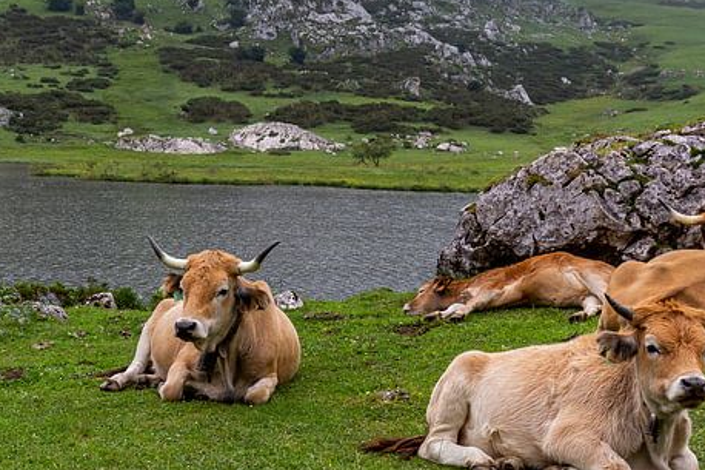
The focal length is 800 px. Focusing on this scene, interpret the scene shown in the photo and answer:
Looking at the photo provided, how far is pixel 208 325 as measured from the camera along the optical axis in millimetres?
11274

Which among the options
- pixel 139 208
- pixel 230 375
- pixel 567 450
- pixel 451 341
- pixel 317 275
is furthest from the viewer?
pixel 139 208

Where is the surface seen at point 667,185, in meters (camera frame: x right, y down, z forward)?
(8.86, -1.43, 23.65)

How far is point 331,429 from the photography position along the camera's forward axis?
11238 millimetres

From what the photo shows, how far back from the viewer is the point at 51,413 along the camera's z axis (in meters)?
12.1

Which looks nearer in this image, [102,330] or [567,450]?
[567,450]

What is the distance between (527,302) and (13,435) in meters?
13.5

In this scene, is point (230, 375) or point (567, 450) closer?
point (567, 450)

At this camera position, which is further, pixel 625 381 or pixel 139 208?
pixel 139 208

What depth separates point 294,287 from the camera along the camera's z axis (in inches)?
1468

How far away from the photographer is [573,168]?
2537 centimetres

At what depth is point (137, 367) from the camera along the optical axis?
1402 centimetres

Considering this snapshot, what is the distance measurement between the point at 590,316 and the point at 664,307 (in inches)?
395

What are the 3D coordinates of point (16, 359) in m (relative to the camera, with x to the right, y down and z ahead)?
(-7.11, 2.65, 16.61)

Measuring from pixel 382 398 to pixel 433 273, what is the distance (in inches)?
1138

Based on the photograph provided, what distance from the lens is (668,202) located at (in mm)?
23404

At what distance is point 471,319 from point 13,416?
448 inches

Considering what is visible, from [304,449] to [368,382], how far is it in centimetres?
414

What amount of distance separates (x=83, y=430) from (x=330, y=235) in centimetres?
4306

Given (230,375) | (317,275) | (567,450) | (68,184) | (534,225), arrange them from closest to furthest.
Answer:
1. (567,450)
2. (230,375)
3. (534,225)
4. (317,275)
5. (68,184)

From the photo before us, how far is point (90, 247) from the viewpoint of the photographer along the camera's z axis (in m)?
44.7

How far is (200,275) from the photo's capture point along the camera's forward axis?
11.5m

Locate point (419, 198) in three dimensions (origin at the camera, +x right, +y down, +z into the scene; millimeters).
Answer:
(6497, -3681, 80102)
